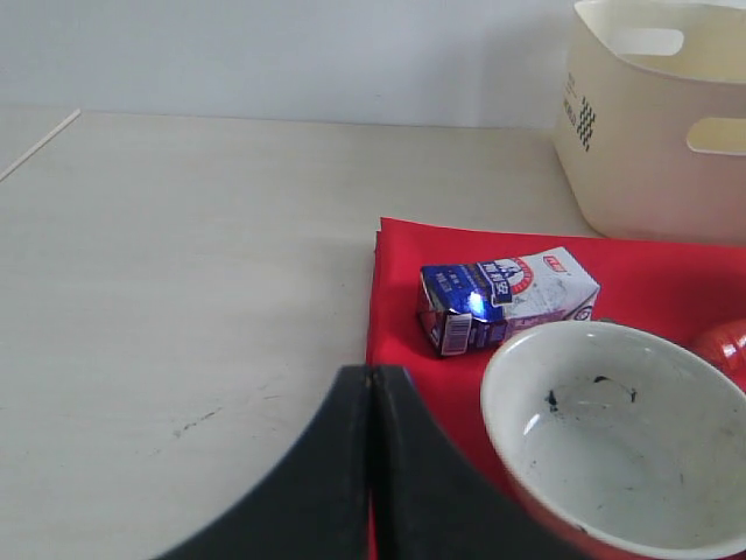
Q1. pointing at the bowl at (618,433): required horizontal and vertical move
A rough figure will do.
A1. Slide 13 cm to the right and 13 cm down.

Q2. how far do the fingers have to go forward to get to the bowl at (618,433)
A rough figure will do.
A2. Around 15 cm forward.

